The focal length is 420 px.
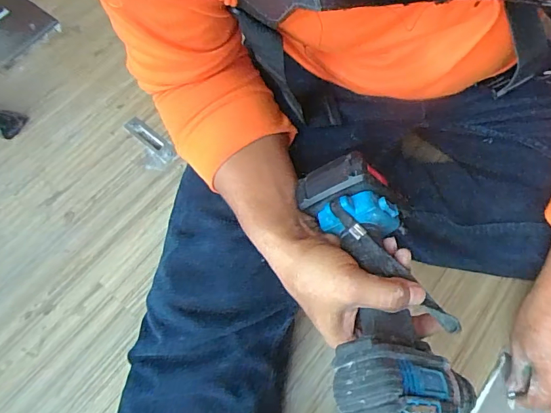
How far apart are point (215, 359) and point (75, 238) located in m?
0.329

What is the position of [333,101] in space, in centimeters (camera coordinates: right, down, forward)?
(6.5, -11.5, 44.7)

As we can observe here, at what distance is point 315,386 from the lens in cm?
52.4

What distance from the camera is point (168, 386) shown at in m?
0.417

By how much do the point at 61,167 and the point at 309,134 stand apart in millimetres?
423

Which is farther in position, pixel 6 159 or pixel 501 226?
pixel 6 159

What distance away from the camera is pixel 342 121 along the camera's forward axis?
1.484ft

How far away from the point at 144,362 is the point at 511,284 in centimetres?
42.8

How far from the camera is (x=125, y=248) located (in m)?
0.616

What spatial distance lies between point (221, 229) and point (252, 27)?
18.5cm

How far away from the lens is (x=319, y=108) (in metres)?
0.437

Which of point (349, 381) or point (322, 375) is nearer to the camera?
point (349, 381)

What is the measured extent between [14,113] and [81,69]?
11.8cm

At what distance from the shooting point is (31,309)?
0.602 meters

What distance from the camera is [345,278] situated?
12.44 inches

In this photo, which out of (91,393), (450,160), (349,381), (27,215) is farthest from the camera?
(27,215)

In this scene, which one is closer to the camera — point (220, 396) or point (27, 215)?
point (220, 396)

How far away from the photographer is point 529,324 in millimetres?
423

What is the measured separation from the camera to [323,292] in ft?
1.065

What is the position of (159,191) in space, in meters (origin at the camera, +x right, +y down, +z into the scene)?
(-0.159, -0.026, 0.634)

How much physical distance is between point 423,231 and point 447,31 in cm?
24.9

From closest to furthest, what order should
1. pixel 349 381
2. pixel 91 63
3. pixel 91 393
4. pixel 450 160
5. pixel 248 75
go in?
pixel 349 381 → pixel 248 75 → pixel 450 160 → pixel 91 393 → pixel 91 63

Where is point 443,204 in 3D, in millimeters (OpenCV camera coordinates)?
(203, -4, 486)
